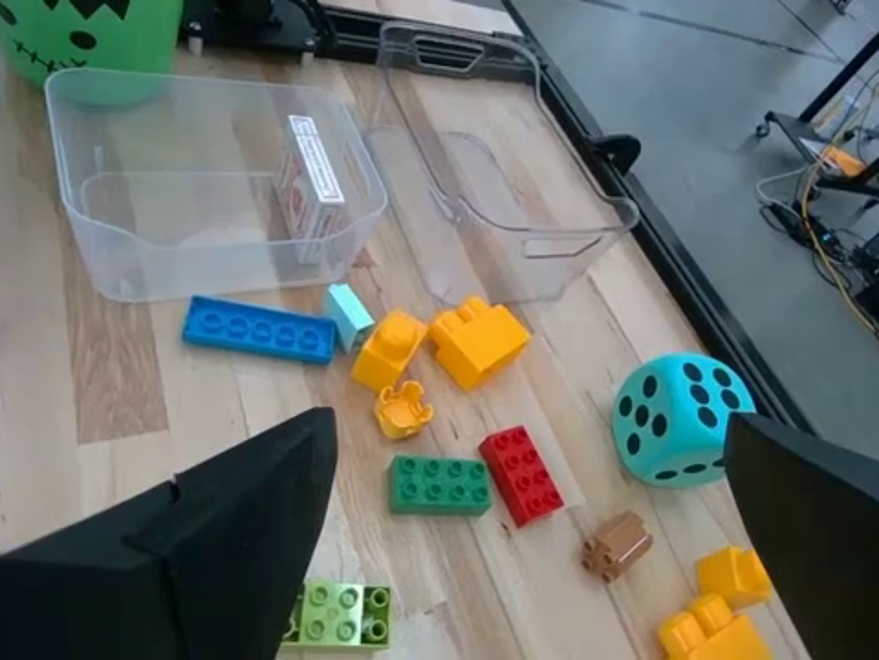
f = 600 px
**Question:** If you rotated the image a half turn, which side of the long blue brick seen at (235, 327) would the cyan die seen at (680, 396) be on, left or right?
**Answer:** left

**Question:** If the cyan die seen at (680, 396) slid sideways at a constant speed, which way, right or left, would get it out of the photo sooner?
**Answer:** right

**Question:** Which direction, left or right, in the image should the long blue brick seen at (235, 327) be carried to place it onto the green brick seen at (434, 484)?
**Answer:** right

